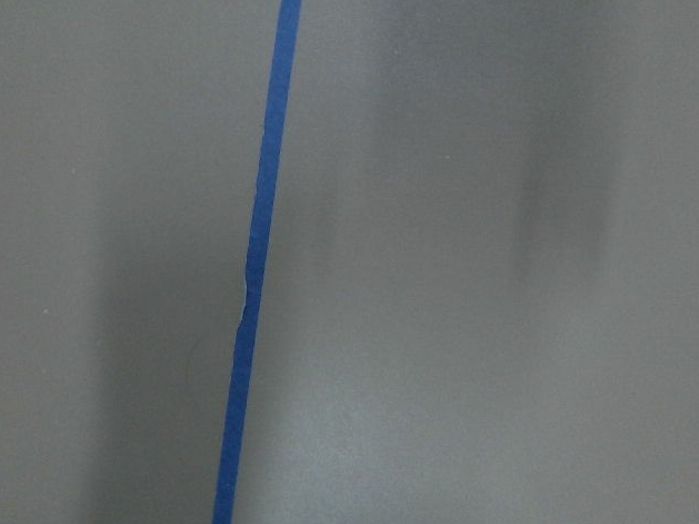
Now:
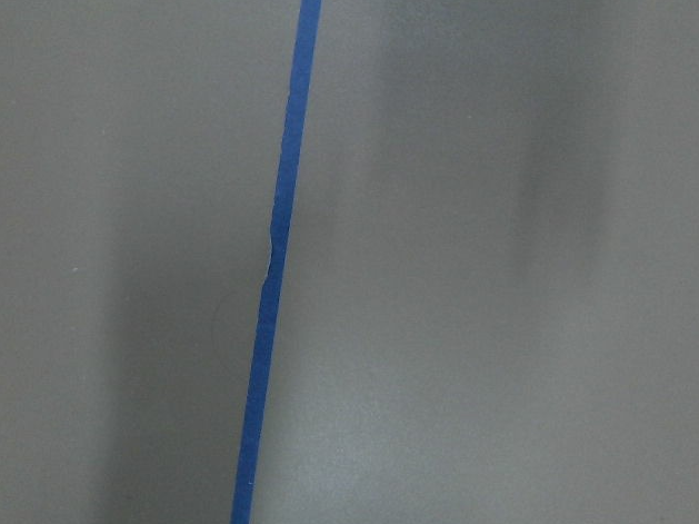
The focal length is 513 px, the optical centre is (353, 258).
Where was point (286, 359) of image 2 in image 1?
[269, 366]
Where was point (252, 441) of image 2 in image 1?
[236, 448]
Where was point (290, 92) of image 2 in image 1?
[270, 91]
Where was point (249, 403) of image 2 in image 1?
[232, 410]
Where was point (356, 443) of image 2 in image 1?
[341, 449]
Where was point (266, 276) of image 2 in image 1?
[247, 281]
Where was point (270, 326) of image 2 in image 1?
[253, 332]
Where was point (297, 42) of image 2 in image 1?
[276, 38]
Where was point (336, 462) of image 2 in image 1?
[321, 468]
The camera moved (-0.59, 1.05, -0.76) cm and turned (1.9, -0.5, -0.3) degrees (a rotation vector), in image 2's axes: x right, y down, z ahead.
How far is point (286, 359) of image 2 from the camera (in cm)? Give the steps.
Same point in image 1: (269, 366)
Lens distortion: small
Without the rotation = (269, 366) rotated by (-1.9, 0.5, 0.3) degrees = (272, 383)
Shift in y = 383 - 359 = 24 px
Pixels from centre = 383 - 258 = 125 px
Depth = (focal length × move down - pixels from centre × move ahead) / shift = (513 × 1.05 - 125 × (-0.76)) / 24 = (538.65 - (-95)) / 24 = 633.65 / 24 = 26.4 cm
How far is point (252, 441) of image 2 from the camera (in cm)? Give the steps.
Same point in image 1: (236, 448)
Lens distortion: small
Without the rotation = (236, 448) rotated by (-1.9, 0.5, 0.3) degrees = (238, 467)
Shift in y = 467 - 441 = 26 px
Pixels from centre = 467 - 258 = 209 px
Depth = (focal length × move down - pixels from centre × move ahead) / shift = (513 × 1.05 - 209 × (-0.76)) / 26 = (538.65 - (-158.84)) / 26 = 697.49 / 26 = 26.8 cm
